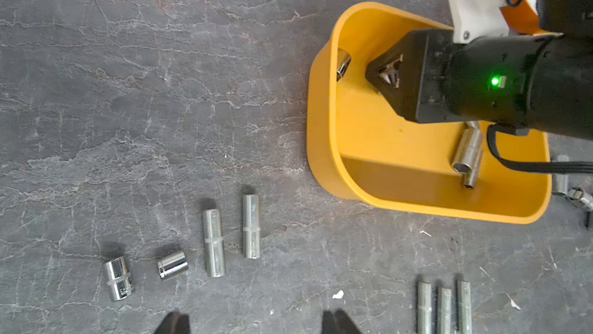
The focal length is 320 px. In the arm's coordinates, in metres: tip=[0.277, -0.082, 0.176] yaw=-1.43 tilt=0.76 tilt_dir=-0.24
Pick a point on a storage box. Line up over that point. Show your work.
Storage box: at (395, 159)
Where the gripper would land: (184, 262)
Gap right in the image ~ 0.212 m
Gap up in the image ~ 0.085 m
Image right, in the arm's axes = (cos(yaw), sin(yaw)) = (cos(-1.43), sin(-1.43)) = (0.140, -0.990)
Image up, in the arm's axes = (-sin(yaw), cos(yaw)) = (0.990, 0.140)
Move = gap right * image right + gap up * image up = 0.212 * (0.140, -0.990) + 0.085 * (0.990, 0.140) = (0.114, -0.198) m
New position = tip + move = (0.277, -0.082) + (0.114, -0.198) = (0.391, -0.280) m
Length of the move = sqrt(0.114**2 + (-0.198)**2) = 0.228 m
Lined up before moving (within 0.02 m)? 0.228 >= 0.02, so no
